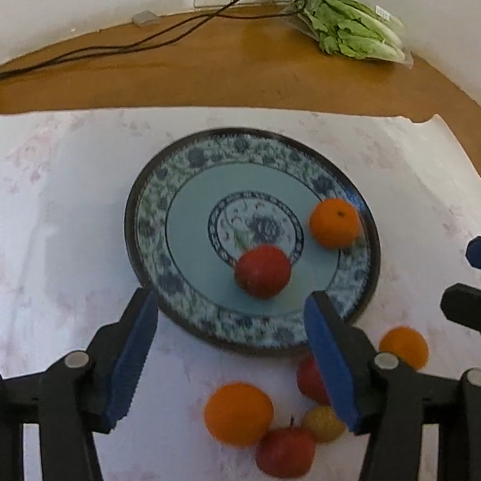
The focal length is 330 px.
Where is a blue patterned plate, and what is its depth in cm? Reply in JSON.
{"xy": [222, 192], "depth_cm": 23.8}
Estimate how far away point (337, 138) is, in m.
0.31
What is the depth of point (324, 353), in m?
0.09
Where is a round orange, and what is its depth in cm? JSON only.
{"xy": [237, 412], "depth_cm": 13.3}
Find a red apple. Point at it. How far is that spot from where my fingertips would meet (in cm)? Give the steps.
Where the fingertips would meet: pixel (227, 298), depth: about 13.1 cm
Red apple: pixel (261, 272), depth: about 18.0 cm
Forward = object depth - fingertip depth = 18.0 - 13.1 = 4.9 cm
Right of the fingertips: about 1.9 cm
Down from the fingertips: about -0.2 cm
Total distance = sqrt(forward^2 + right^2 + down^2) = sqrt(4.9^2 + 1.9^2 + (-0.2)^2) = 5.3 cm
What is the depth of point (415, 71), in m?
0.51
